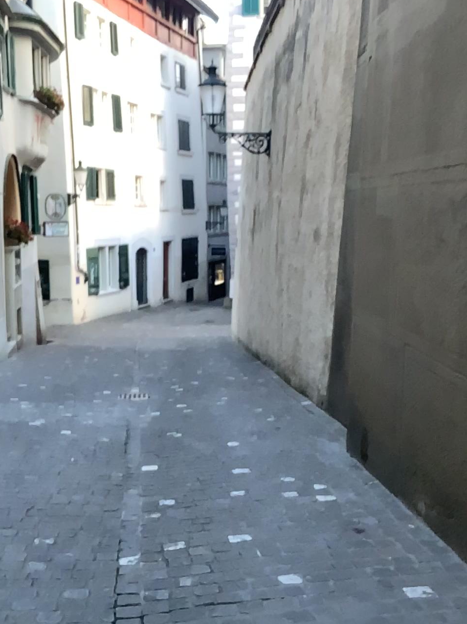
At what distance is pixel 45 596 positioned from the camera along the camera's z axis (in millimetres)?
3025

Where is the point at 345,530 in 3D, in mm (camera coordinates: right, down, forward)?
(532, 1030, 3719)

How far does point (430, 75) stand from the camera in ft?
12.4

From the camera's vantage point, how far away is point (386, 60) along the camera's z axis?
4470mm

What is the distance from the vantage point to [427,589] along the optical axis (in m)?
3.01

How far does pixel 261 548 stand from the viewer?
138 inches

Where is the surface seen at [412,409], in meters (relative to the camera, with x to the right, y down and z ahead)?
(0.92, 0.50, 4.03)

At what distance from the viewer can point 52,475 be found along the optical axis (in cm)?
469

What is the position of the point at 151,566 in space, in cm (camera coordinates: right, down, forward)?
(-35, 108, 333)

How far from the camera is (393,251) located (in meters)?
4.32

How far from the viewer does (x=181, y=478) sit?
15.3ft

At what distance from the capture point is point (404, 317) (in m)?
4.14
